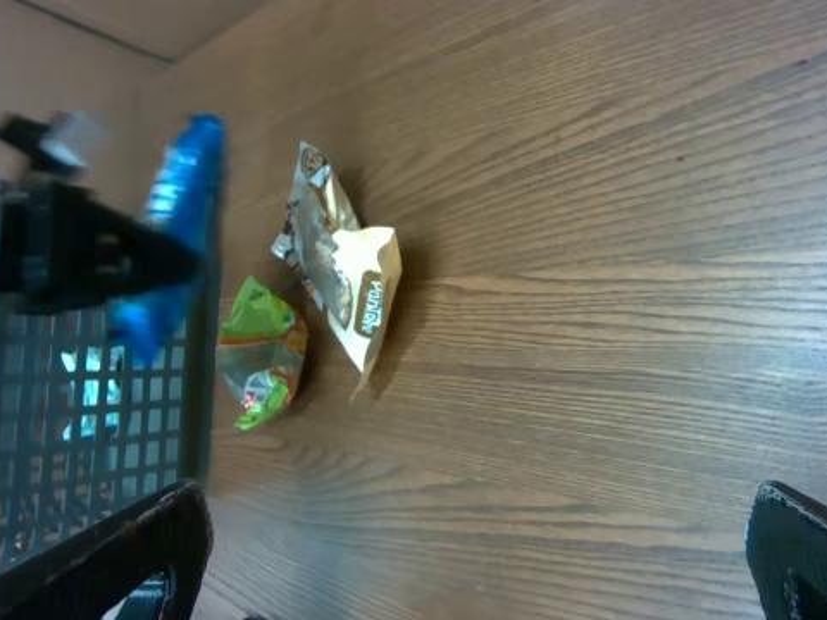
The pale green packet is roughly 0.091m across.
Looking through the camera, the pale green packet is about 0.575m away.
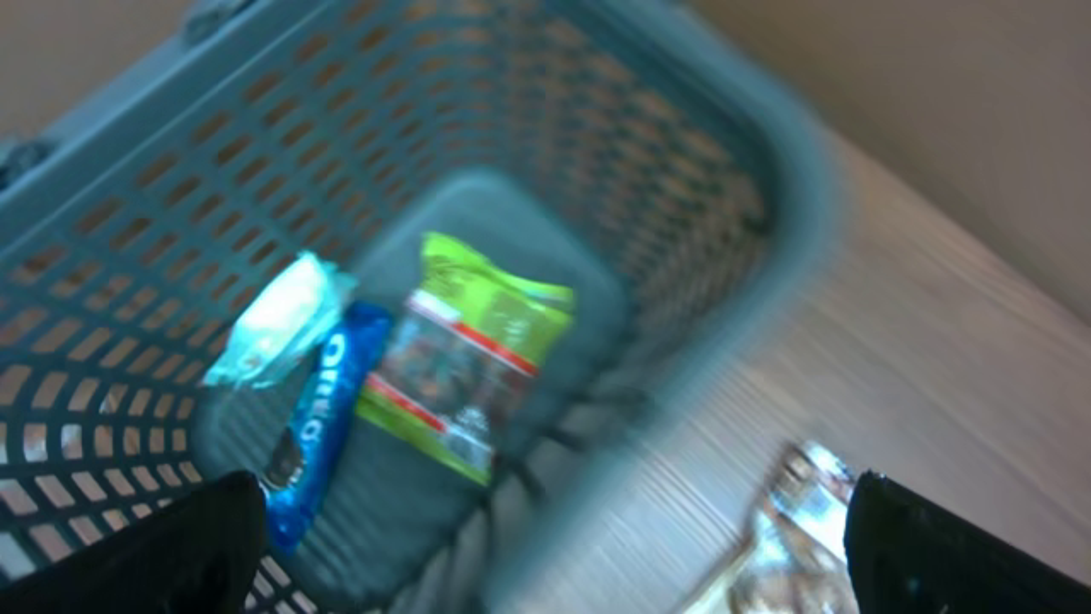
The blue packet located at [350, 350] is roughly 0.044m across.
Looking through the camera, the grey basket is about 0.400m away.
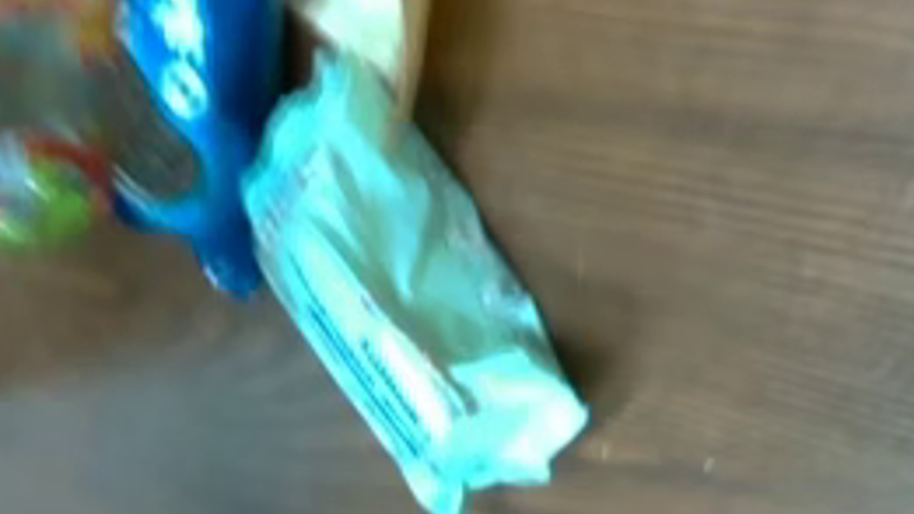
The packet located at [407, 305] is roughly 0.056m across.
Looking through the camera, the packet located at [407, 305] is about 0.291m away.
